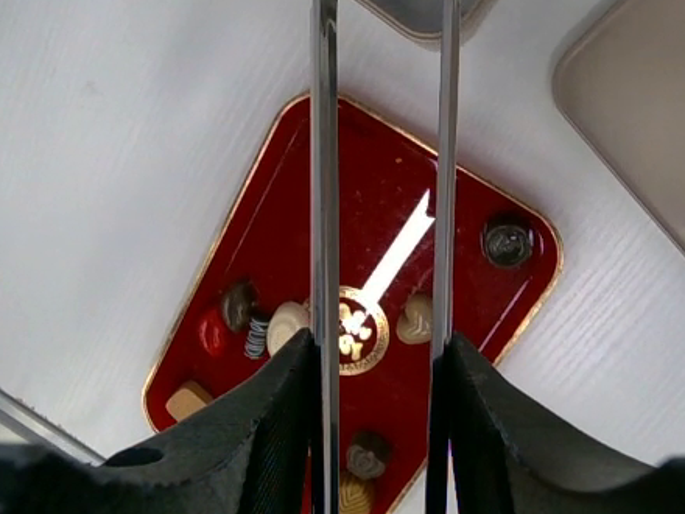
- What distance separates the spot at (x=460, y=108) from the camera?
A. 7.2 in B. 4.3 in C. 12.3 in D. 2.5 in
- C
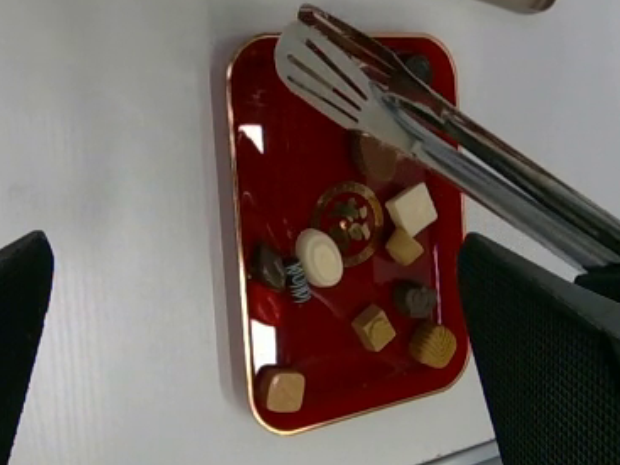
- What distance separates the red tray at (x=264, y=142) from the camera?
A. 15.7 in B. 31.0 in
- A
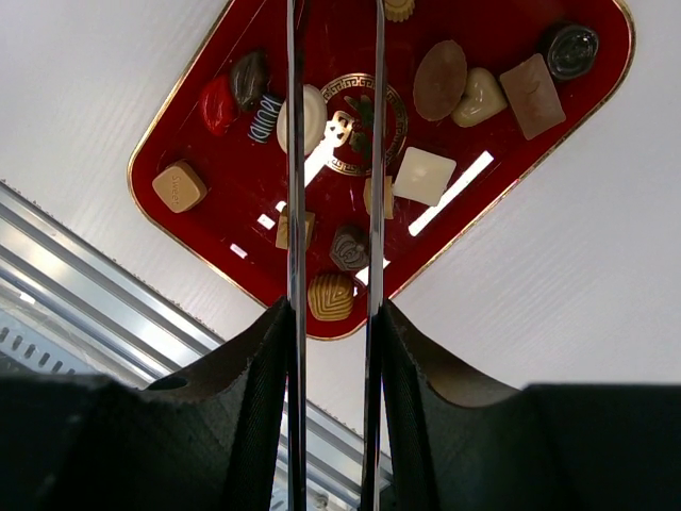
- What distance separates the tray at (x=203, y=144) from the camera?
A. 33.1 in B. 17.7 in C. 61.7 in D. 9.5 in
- D
